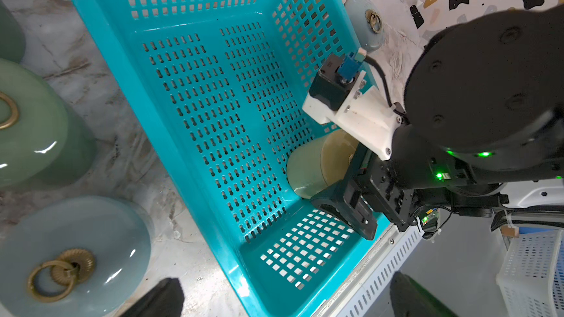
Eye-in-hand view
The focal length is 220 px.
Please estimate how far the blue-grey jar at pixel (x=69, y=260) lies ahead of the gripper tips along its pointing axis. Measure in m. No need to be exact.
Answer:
0.03 m.
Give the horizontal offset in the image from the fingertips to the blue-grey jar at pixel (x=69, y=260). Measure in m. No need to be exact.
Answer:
Left 0.14 m.
